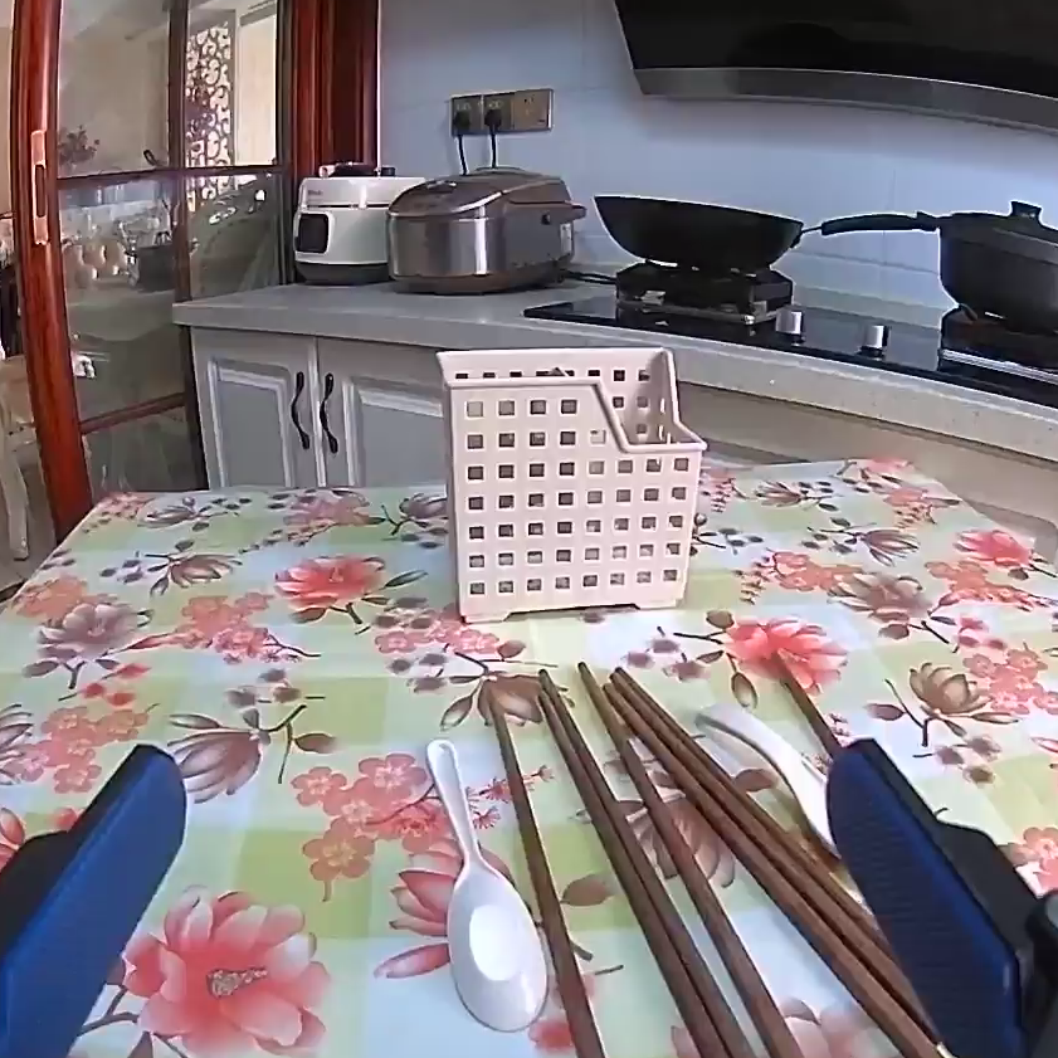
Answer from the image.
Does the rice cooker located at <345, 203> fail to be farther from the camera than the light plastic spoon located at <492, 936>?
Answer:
no
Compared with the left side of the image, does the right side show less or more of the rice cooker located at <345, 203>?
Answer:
less
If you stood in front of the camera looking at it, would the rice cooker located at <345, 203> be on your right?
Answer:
yes
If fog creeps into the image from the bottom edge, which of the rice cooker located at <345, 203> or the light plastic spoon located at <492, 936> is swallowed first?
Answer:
the light plastic spoon
